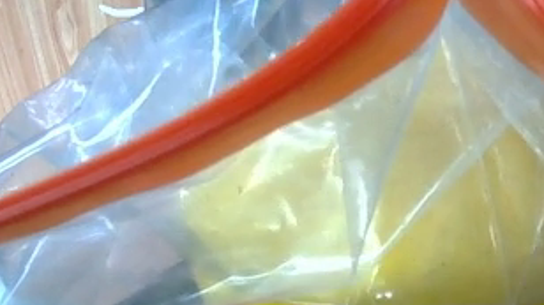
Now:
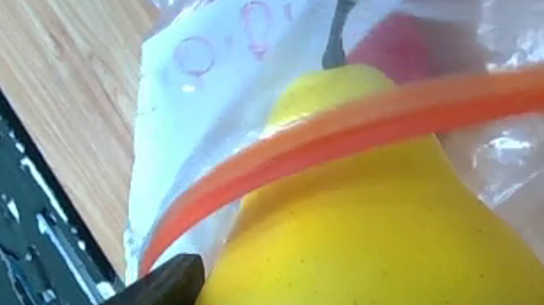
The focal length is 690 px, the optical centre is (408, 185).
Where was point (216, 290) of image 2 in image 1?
moved
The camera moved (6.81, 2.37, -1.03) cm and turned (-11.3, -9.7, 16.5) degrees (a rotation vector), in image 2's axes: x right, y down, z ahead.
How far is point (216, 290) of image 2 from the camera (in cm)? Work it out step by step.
In image 1: it moved, so can't triangulate
Depth by eye ≈ 11.5 cm
